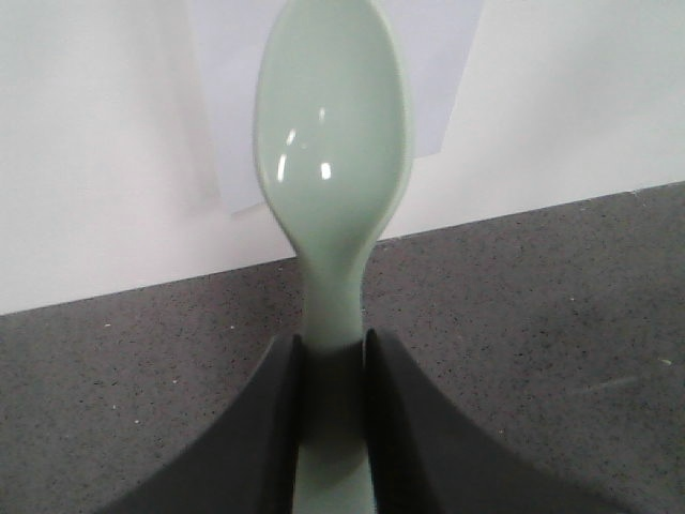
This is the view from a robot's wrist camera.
Input: Need the farther of the spot at pixel (566,103) and the spot at pixel (197,469) from the camera.
Output: the spot at pixel (566,103)
Input: Which object lies further away from the lens, the spot at pixel (314,41) or the spot at pixel (608,57)?
Output: the spot at pixel (608,57)
Input: Compute the depth of the spoon in camera coordinates.
Output: 115 mm
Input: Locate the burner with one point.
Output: no burner visible
Input: What is the Euclidean distance between the spot at pixel (578,315) and the counter at (536,322)?
Output: 42 mm
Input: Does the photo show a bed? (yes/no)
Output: no
